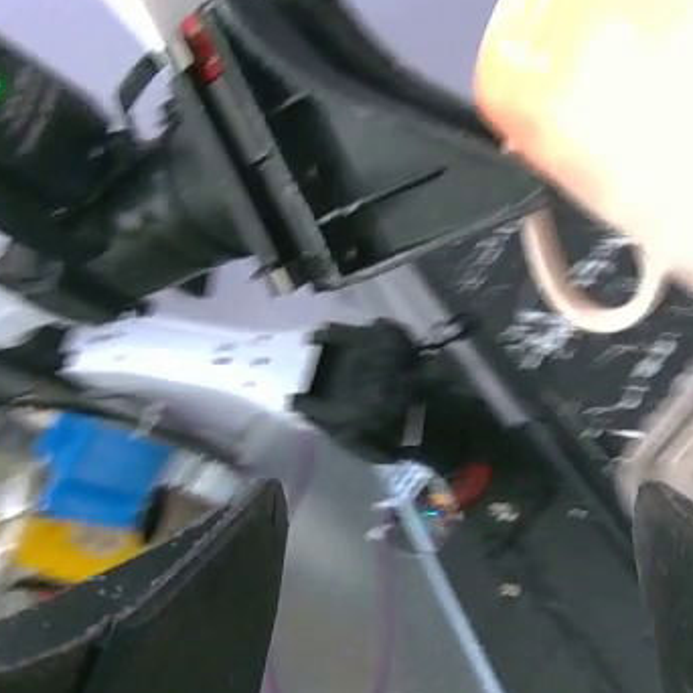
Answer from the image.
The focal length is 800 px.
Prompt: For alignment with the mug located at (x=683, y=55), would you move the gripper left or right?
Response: Right, judging by the image.

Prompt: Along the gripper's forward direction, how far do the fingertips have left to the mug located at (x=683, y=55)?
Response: 0.094 m more.

